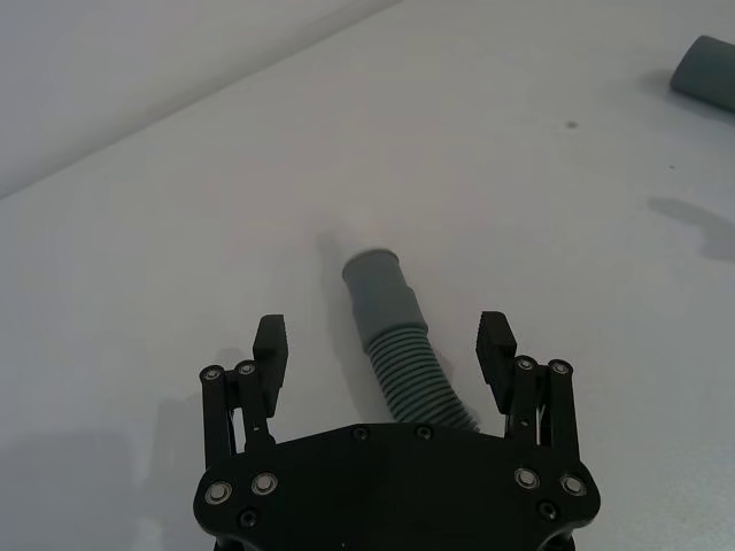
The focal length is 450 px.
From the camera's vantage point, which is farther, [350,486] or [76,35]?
[76,35]

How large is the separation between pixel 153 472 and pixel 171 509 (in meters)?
0.013

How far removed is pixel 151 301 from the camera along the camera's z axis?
0.175m

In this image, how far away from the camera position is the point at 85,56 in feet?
0.714

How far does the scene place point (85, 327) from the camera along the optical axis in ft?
0.555

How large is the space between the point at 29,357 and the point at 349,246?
0.126 metres

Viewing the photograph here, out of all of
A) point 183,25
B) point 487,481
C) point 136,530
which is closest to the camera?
point 487,481

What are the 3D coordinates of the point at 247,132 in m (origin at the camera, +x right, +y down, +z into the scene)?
(-0.059, -0.071, 0.222)

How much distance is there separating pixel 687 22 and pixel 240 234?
12.94 inches

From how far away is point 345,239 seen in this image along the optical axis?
0.631ft

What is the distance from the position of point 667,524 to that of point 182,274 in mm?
191

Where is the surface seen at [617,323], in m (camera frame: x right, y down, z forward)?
(0.099, 0.018, 0.178)

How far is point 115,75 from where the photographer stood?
0.232 m

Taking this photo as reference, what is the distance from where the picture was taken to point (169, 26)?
23.5cm

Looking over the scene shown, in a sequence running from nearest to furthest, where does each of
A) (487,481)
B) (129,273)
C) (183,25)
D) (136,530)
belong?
(487,481) → (136,530) → (129,273) → (183,25)

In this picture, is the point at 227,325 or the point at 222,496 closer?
the point at 222,496

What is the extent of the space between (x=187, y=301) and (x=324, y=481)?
103 mm

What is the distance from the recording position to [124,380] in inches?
6.32

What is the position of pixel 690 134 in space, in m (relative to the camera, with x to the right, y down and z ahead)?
(0.175, -0.077, 0.241)

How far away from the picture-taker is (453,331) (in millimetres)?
172

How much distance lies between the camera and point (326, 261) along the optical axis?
187 mm

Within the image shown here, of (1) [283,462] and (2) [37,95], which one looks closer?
(1) [283,462]
